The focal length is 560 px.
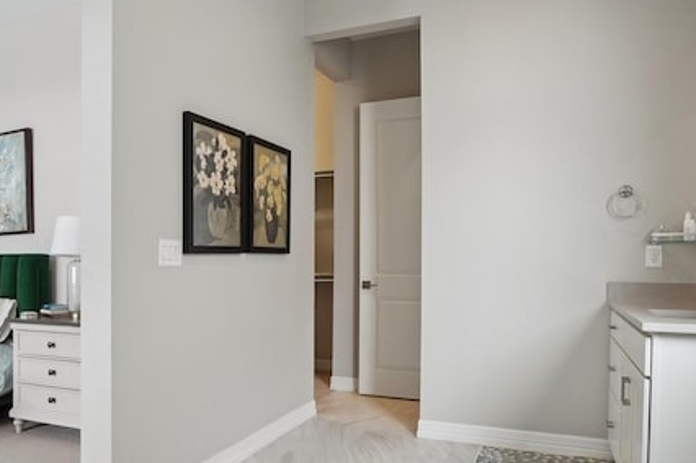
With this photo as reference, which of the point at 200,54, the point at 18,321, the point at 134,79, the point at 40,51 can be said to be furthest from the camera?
the point at 40,51

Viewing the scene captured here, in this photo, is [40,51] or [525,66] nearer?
[525,66]

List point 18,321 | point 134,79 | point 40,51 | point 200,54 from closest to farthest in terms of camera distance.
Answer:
point 134,79, point 200,54, point 18,321, point 40,51

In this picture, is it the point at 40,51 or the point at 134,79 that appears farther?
the point at 40,51

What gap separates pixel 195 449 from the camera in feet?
8.46

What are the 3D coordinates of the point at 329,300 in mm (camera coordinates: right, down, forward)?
(-194, 677, 5524)

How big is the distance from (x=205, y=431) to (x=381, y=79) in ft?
10.3

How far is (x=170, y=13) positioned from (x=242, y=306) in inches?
59.0

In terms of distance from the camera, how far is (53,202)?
12.9 feet

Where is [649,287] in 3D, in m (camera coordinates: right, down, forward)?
(1.58, 0.30, 3.10)

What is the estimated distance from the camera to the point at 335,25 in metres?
3.80

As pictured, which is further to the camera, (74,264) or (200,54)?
(74,264)

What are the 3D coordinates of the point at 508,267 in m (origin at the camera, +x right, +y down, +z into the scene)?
(0.92, 0.21, 3.34)

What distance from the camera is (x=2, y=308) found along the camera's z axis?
3.72 meters

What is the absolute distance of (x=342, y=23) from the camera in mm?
3780

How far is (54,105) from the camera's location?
12.9ft

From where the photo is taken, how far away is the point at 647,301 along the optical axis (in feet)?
10.1

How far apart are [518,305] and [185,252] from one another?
1.92 m

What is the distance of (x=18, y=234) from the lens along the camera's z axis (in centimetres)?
404

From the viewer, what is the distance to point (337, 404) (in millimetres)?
4126

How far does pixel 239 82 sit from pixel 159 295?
1295 millimetres

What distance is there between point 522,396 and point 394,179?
1.86 metres

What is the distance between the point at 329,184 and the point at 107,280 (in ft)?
11.8
